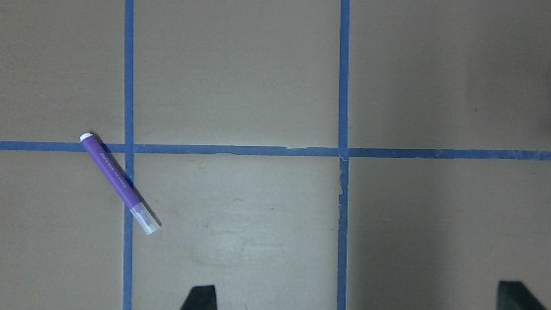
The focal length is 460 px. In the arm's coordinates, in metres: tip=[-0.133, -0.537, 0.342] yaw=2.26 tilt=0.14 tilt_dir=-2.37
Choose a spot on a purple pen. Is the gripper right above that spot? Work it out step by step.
Purple pen: at (104, 161)
Spot straight below the gripper: (337, 188)
Error right in the image ≈ -0.261 m
Error up in the image ≈ 0.036 m
Image right, in the arm's axes = (cos(yaw), sin(yaw)) = (cos(2.26), sin(2.26)) = (-0.636, 0.772)
Image up, in the arm's axes = (-sin(yaw), cos(yaw)) = (-0.772, -0.636)
Move = error right × image right + error up × image up = -0.261 × (-0.636, 0.772) + 0.036 × (-0.772, -0.636) = (0.138, -0.224) m
Goal = tip + move = (-0.133, -0.537) + (0.138, -0.224) = (0.005, -0.761) m
Length of the move = √(0.138² + (-0.224)²) = 0.263 m
Lined up (within 0.02 m)? 0.263 ≥ 0.02, so no
